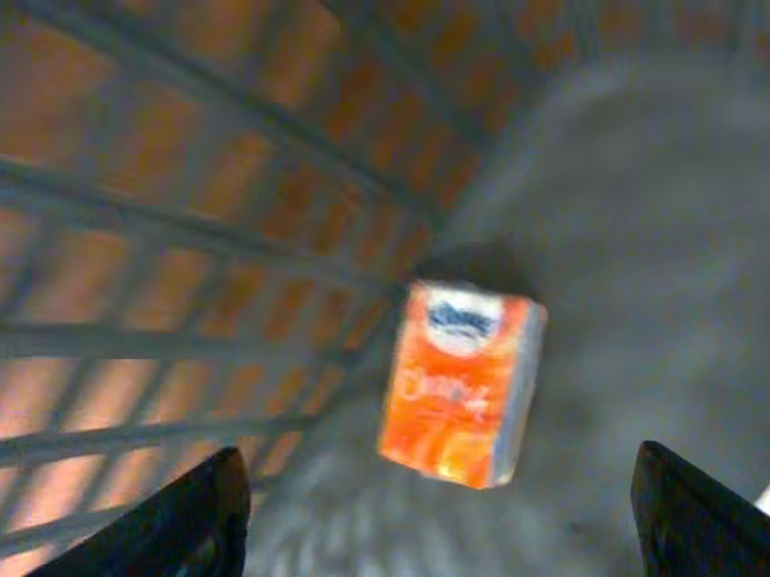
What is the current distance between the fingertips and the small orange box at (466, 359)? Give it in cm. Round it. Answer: 11
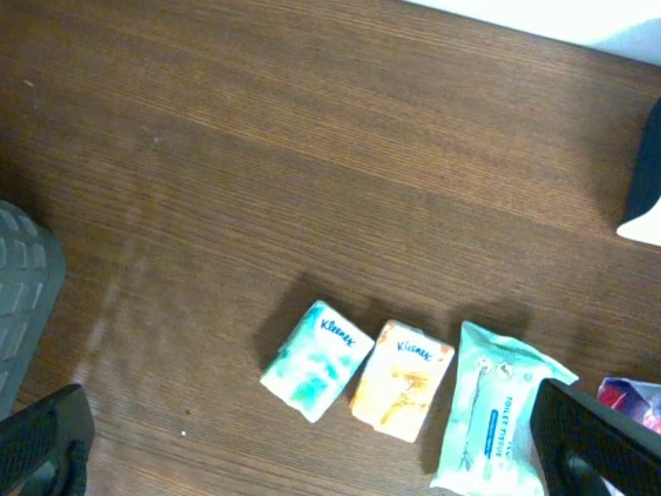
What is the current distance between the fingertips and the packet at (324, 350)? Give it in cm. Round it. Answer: 24
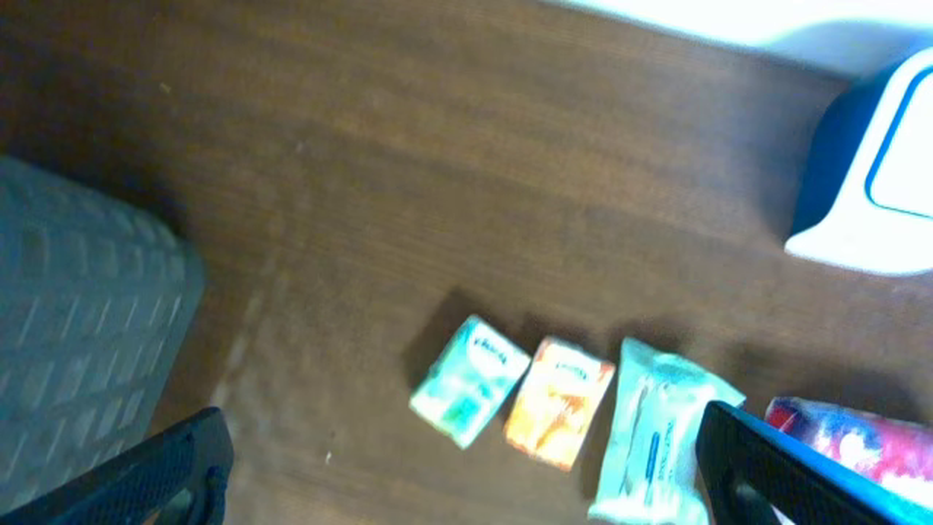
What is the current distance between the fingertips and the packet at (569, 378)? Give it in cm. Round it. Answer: 25
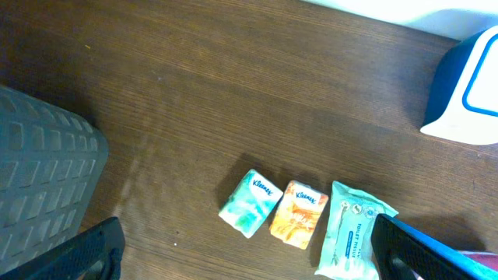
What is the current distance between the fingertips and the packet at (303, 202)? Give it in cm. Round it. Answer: 25
